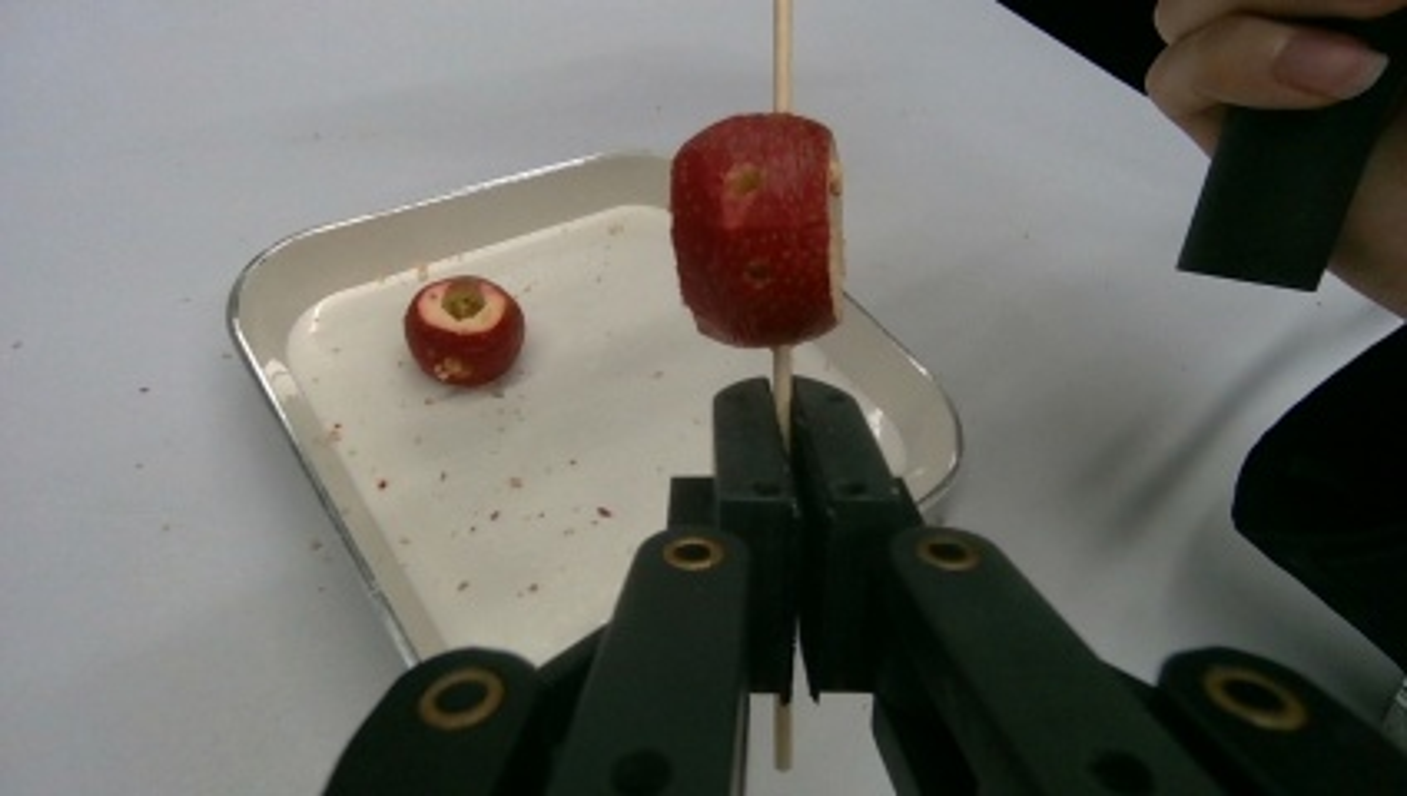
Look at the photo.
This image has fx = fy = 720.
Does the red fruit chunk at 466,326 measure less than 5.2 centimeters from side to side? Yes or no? Yes
